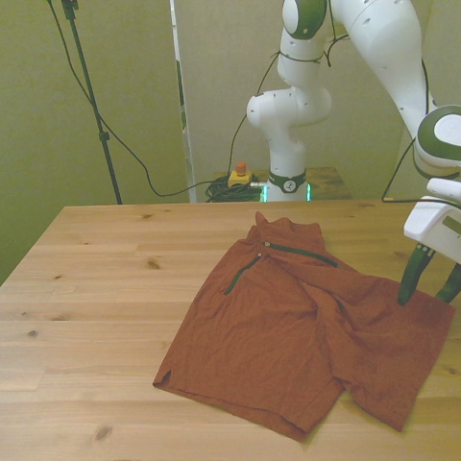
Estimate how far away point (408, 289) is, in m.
0.59
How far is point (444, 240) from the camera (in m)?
0.57
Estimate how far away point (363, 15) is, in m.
0.65
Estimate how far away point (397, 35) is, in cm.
63.4
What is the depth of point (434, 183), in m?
0.57
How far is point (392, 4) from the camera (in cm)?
62.6
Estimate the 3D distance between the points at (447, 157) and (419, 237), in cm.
14.0
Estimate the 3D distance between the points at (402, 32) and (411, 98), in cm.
12.7
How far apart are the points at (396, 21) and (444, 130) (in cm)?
20.7
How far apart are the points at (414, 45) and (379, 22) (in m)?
0.08
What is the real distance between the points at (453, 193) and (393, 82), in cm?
28.0
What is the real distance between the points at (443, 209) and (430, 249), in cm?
6.7
